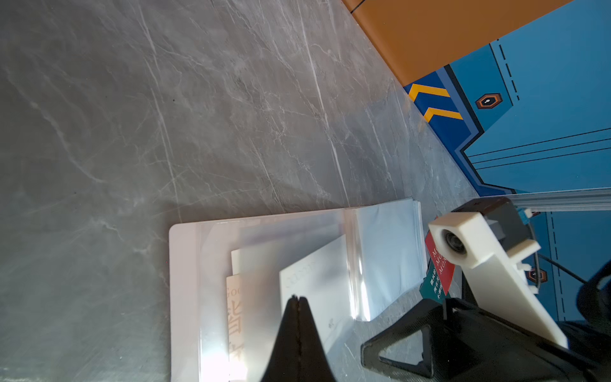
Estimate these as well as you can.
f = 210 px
### I need to know: is pixel (480, 44) nearer the camera than pixel (510, 266) is?
no

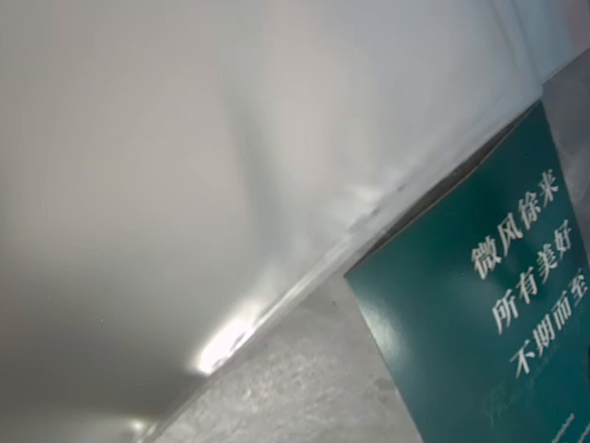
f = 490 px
### I need to know: is pixel (4, 382) nearer the camera than pixel (538, 420) is?
yes

